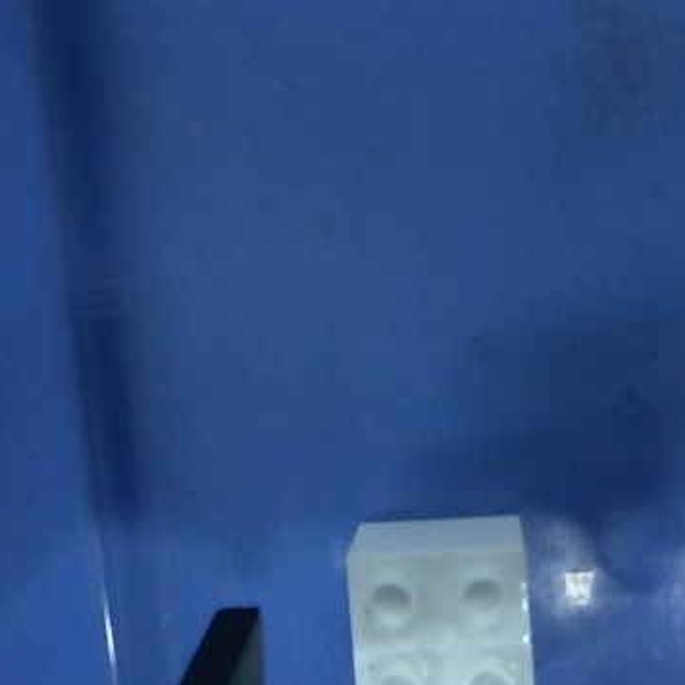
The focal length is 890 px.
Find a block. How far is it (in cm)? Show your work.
Pixel: (437, 585)
Edges: (352, 628), (527, 616)
Size in the image = sqrt((527 - 352)**2 + (628 - 616)**2) = 175 px
True size ~ 3.1 cm
Depth = focal length * true size / size in the image = 890 * 3.1 / 175 = 15.8 cm
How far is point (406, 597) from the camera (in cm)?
15.6
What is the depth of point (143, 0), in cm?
17.1
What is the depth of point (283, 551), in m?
0.178
